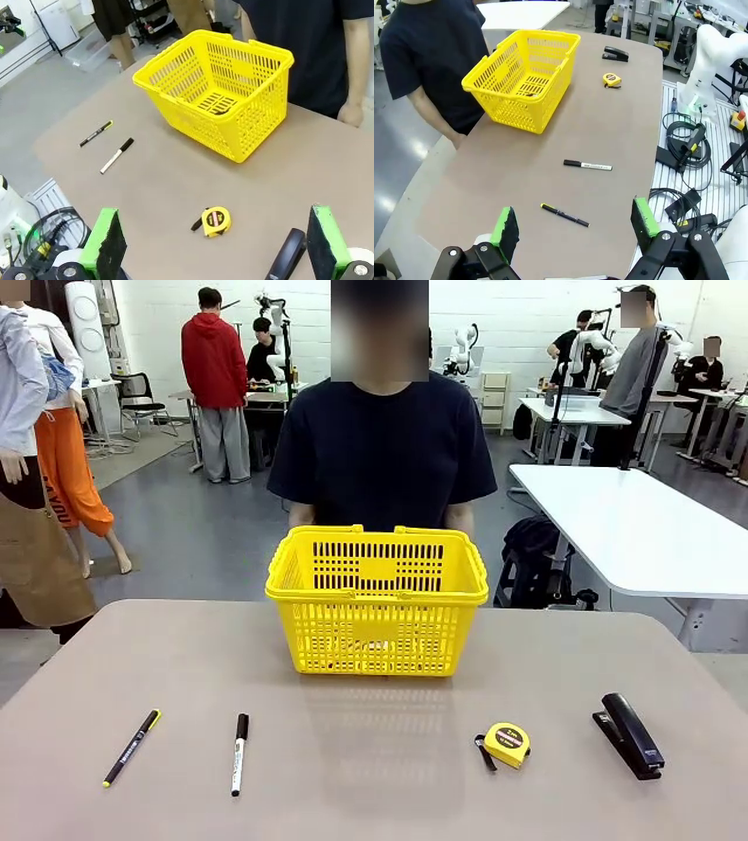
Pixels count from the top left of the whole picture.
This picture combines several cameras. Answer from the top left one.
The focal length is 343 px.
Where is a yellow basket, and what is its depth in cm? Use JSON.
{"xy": [217, 92], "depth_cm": 103.0}
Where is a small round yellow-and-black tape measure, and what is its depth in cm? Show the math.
Position in the image: (213, 220)
Opposite edges: (205, 234), (226, 208)
Size in pixels = sqrt((226 - 205)^2 + (234 - 208)^2) = 33 px
Real size ≈ 6.9 cm
Distance = focal length * real size / size in pixels = 343 * 6.9 / 33 = 71.7 cm
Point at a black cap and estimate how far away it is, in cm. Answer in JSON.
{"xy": [128, 144], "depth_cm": 97.4}
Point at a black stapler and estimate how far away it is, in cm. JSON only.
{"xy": [286, 258], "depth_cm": 55.0}
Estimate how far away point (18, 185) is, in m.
2.367
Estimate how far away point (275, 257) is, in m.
0.605
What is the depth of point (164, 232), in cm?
71.7
